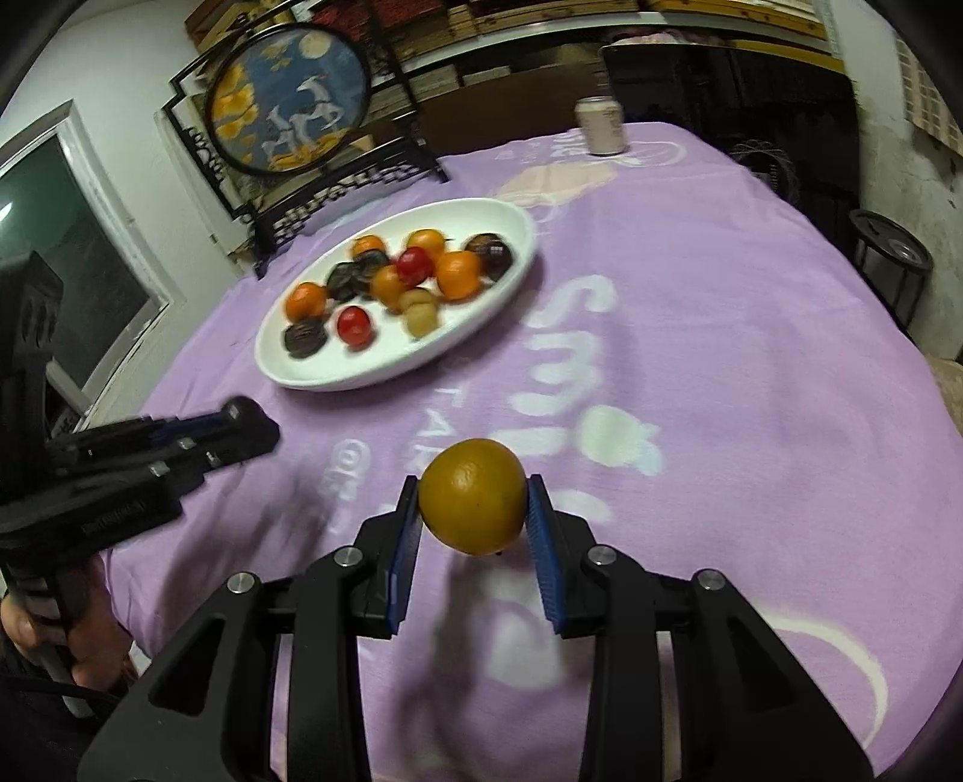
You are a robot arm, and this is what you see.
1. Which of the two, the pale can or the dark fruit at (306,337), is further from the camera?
The pale can.
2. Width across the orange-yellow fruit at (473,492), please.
0.033 metres.
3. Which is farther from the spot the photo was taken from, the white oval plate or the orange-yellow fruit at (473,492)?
The white oval plate.
